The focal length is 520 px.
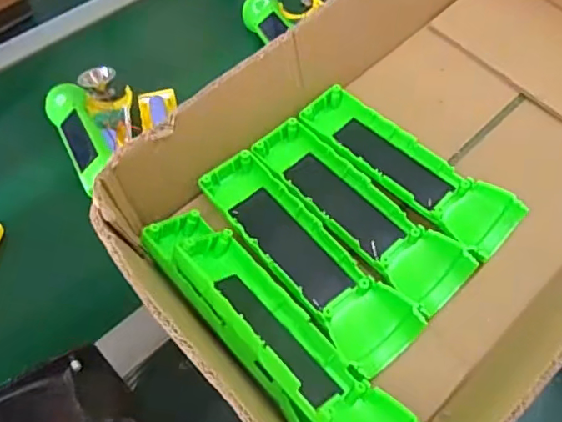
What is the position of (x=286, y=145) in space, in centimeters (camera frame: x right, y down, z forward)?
(0.4, -4.8, 37.9)

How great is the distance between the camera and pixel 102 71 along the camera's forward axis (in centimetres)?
62.2

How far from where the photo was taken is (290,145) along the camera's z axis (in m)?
0.379

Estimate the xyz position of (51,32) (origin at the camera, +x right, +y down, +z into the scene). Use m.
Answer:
(-0.324, -0.252, 0.732)

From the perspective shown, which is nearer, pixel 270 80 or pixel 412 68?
pixel 270 80

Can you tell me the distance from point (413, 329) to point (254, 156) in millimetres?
150

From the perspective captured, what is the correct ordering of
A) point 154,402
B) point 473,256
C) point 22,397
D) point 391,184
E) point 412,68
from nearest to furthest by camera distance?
point 22,397, point 473,256, point 391,184, point 154,402, point 412,68

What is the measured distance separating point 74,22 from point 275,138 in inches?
20.38

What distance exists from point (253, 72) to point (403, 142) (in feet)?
0.386

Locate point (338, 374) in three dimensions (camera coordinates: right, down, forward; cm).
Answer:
(3.1, 8.7, 27.8)

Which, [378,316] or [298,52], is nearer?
[378,316]

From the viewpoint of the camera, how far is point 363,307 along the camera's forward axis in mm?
306

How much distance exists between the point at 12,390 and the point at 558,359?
27.9cm

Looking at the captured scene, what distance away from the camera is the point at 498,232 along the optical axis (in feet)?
1.114

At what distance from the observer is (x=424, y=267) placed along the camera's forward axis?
33.0cm

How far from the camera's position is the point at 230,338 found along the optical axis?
0.279 m

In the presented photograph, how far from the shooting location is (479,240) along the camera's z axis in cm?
34.3

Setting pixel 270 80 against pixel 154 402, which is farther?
pixel 154 402

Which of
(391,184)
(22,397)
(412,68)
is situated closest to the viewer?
(22,397)

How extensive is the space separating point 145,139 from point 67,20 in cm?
54.1

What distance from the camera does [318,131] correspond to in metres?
0.370

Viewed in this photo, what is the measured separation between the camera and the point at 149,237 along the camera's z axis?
0.309 metres

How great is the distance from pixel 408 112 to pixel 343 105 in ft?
0.338
